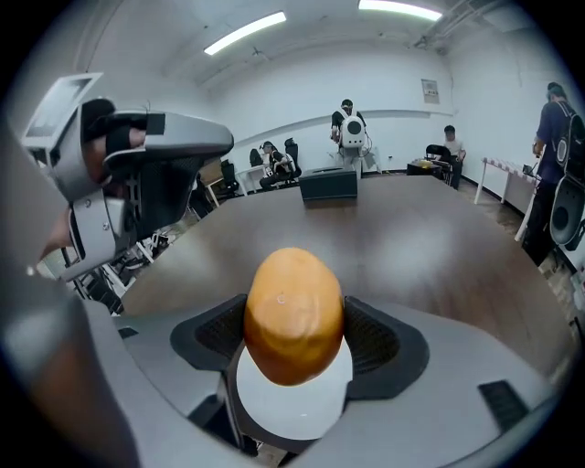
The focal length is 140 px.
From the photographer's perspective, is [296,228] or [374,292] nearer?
[374,292]

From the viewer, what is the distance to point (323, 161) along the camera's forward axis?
3.427 metres

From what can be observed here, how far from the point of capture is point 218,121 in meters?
3.178

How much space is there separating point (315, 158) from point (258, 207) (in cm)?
339.2

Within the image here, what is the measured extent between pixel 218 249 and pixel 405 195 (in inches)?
26.31

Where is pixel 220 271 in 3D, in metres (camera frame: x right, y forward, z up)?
(-0.183, 0.328, -0.109)

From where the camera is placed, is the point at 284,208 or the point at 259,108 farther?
the point at 259,108

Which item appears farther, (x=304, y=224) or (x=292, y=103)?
(x=292, y=103)

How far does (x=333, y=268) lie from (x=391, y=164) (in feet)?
13.430

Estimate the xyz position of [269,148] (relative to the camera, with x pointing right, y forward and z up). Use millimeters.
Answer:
(-492, 2766, 1745)

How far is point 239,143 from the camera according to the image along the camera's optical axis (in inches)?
140.50

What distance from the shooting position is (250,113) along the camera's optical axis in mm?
2967

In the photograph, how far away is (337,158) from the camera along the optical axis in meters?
2.408

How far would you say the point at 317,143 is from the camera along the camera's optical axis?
317.6 centimetres

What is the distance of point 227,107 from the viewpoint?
114.82 inches

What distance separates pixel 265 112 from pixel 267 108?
0.412 feet

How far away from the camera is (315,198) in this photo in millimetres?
550

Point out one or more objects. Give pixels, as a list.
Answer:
- small white plate (293, 402)
- orange-yellow potato-like food (293, 314)
